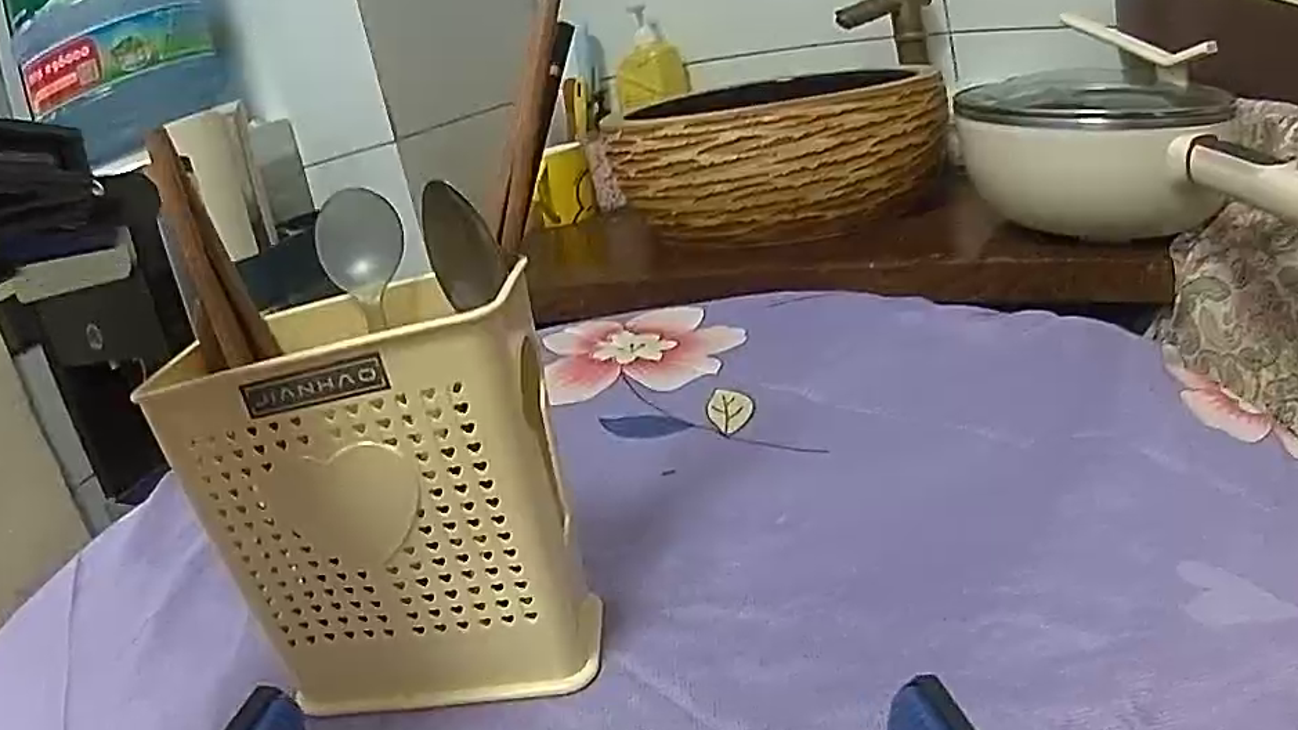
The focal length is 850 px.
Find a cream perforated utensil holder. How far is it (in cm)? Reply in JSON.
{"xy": [375, 484], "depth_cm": 28.1}
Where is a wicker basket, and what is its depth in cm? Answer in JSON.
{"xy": [805, 154], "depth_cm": 72.9}
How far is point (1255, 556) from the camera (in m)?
0.263
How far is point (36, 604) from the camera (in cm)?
47.9
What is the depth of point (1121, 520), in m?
0.308
